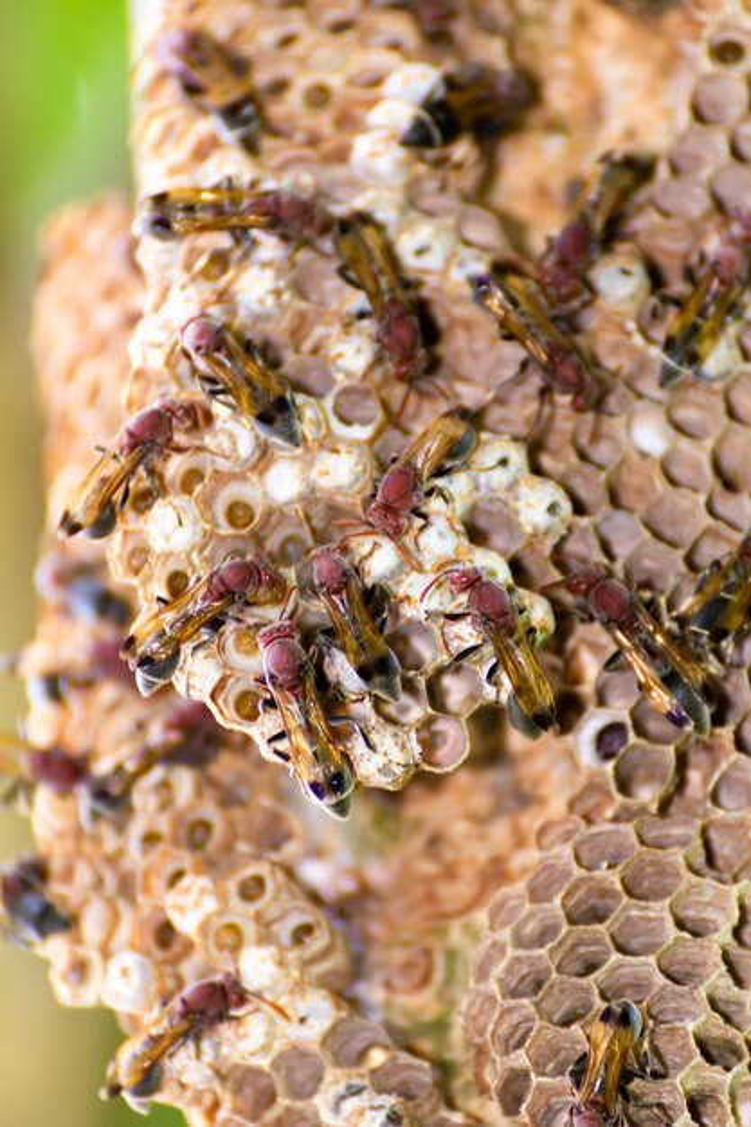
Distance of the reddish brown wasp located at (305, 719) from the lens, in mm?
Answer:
Looks like 134 mm.
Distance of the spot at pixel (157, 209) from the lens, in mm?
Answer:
Looks like 150 mm.
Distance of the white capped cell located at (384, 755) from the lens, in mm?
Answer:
Looks like 138 mm.
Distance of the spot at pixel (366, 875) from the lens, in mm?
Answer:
Looks like 159 mm.
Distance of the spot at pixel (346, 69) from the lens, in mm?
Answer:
Looks like 157 mm.
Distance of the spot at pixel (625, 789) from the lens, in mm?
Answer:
Looks like 150 mm.
